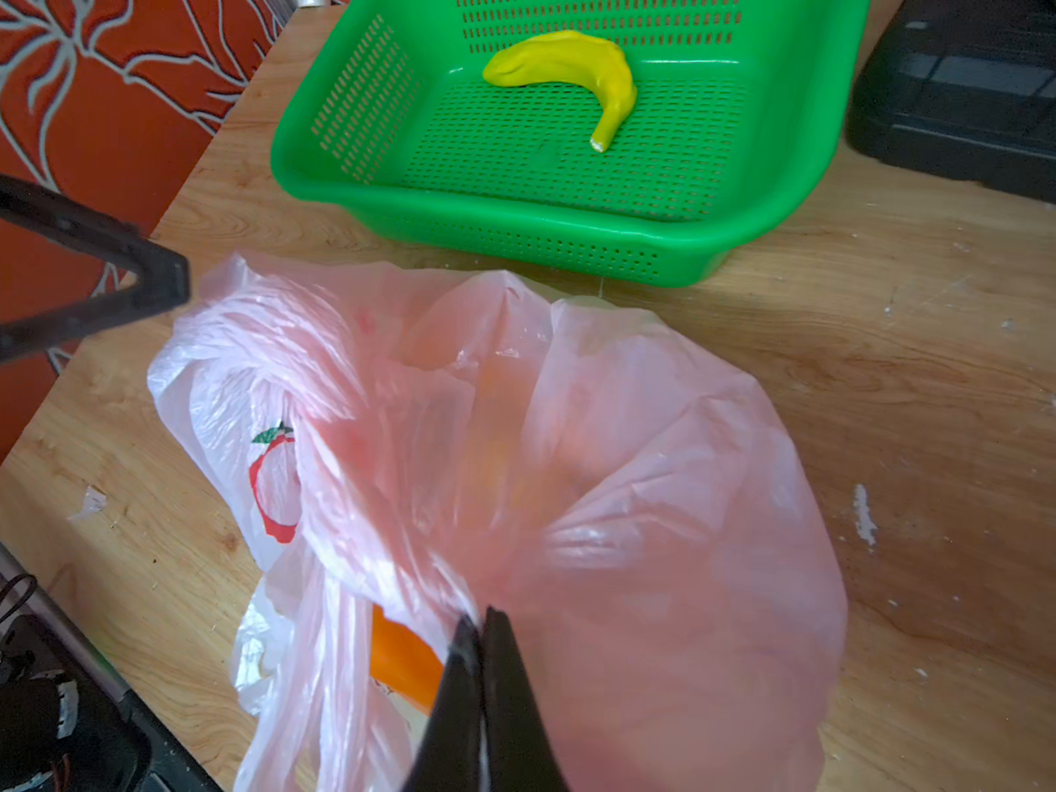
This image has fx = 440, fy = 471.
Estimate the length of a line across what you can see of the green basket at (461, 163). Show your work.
Actual span ≈ 36.9 cm
Opposite edges: (273, 143), (836, 143)
Span in the image = 836 − 273 = 563 px
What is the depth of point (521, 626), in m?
0.098
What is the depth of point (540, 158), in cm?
38.0
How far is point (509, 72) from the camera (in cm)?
40.5
